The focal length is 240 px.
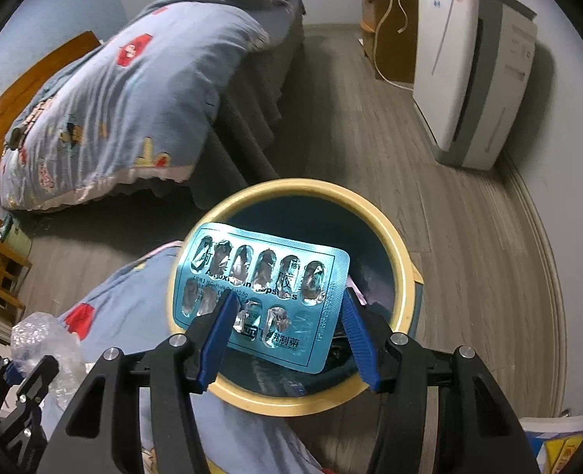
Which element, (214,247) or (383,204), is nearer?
(214,247)

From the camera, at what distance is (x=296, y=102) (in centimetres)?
90.5

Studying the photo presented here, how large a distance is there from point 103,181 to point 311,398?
54.1cm

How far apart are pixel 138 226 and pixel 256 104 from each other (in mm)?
537

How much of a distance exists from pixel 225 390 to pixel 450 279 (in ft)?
1.648

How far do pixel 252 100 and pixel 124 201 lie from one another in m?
0.656

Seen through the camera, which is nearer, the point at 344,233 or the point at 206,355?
the point at 206,355

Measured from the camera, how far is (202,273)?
128 millimetres

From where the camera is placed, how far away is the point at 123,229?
675mm

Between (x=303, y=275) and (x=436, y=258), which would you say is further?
(x=436, y=258)

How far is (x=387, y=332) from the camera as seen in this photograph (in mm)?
81

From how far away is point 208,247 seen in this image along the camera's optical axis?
0.134 meters

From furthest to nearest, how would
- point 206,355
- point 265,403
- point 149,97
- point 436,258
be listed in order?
1. point 436,258
2. point 149,97
3. point 265,403
4. point 206,355

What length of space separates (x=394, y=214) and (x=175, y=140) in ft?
1.676

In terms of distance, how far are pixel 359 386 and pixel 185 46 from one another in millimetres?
418

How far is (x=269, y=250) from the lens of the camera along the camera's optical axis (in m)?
0.129

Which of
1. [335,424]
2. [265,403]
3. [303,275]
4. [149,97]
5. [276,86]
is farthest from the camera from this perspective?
[276,86]

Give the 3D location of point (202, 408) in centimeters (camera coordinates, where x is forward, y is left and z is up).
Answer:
(19.2, 9.5, -18.4)

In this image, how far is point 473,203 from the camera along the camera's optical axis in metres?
0.533

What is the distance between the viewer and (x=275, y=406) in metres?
0.167

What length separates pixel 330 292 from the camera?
11.7 cm

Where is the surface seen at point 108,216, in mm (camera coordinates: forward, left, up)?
(728, 721, 83)

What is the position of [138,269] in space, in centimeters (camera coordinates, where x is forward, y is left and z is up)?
(29.2, 22.3, -4.7)
